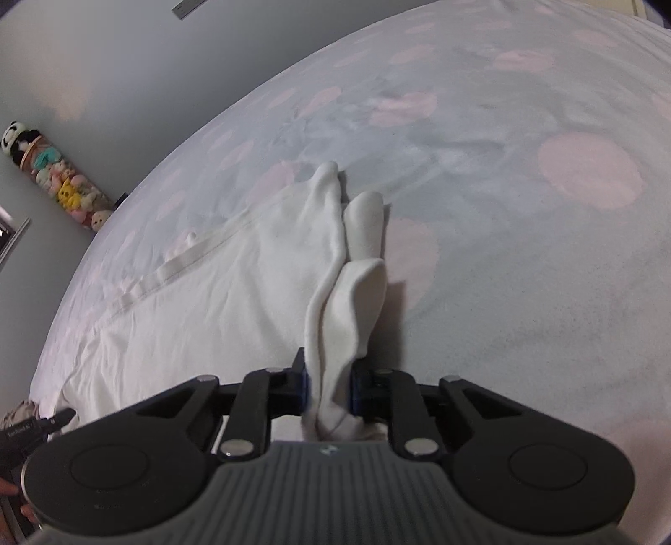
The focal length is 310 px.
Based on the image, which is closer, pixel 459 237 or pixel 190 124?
pixel 459 237

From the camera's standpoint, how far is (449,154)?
200 millimetres

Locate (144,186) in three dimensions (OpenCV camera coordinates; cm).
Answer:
(-56.7, -29.1, 81.7)

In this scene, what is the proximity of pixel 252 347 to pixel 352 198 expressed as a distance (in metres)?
0.12

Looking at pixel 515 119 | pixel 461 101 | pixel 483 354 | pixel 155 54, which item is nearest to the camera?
pixel 483 354

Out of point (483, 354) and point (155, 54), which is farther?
point (155, 54)

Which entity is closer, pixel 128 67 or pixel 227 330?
pixel 227 330

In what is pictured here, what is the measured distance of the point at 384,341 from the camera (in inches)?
5.96

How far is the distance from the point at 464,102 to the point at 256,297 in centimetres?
23.9

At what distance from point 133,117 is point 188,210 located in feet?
5.31

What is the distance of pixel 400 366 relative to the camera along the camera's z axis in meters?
0.14

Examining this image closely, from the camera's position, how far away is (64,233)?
1.56 meters

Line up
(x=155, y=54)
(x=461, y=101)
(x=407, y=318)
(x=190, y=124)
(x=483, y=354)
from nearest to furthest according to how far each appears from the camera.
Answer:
(x=483, y=354) < (x=407, y=318) < (x=461, y=101) < (x=155, y=54) < (x=190, y=124)

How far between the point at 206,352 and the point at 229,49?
1.66 metres

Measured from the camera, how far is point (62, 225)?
1562 millimetres

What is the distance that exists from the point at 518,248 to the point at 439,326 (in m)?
0.06

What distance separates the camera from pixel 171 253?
0.36m

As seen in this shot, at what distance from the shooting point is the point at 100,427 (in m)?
0.05

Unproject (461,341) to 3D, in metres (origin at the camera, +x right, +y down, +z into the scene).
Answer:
(0.059, 0.027, 0.131)

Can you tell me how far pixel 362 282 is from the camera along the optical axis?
13.6 cm

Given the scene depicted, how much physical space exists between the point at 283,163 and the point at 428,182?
0.19m

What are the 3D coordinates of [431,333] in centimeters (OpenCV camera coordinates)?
(4.8, 2.5, 14.1)

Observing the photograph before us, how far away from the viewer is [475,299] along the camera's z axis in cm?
13.7
